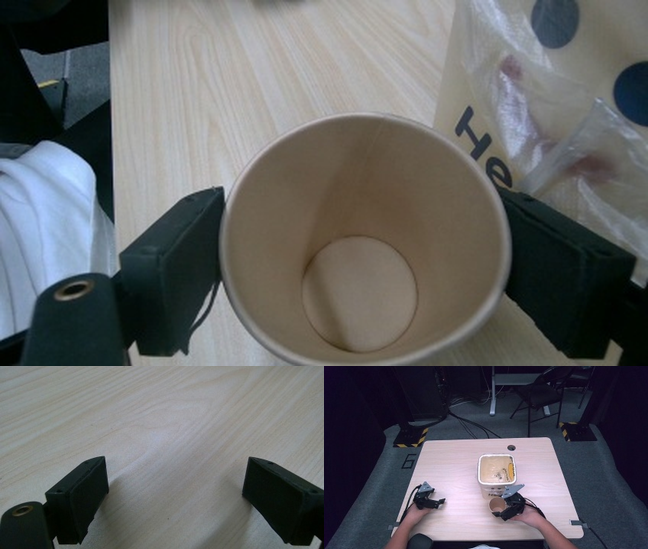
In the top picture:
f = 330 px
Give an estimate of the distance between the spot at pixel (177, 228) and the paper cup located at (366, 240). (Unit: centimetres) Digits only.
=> 11
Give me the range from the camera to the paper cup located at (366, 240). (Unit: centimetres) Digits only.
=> 17
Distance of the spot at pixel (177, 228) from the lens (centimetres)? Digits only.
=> 7
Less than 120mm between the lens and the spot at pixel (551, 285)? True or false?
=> true
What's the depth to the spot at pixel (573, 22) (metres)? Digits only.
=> 0.08
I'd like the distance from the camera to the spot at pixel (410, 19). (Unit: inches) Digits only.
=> 10
